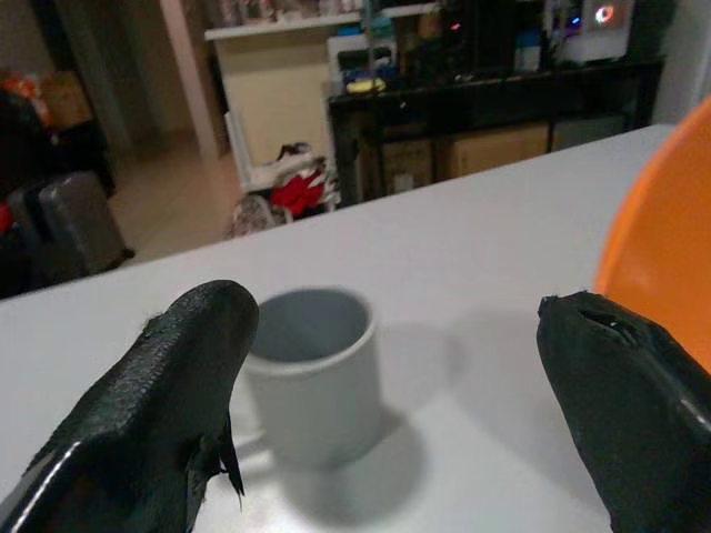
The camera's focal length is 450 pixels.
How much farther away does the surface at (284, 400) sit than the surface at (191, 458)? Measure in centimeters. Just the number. 17.9
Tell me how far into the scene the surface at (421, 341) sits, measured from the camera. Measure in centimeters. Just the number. 35.1
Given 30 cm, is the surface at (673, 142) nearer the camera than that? yes
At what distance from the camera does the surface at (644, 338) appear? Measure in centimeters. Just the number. 7.0
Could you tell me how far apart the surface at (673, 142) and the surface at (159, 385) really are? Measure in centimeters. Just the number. 21.6
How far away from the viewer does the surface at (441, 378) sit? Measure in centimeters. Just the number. 31.5
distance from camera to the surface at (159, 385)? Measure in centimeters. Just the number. 6.2
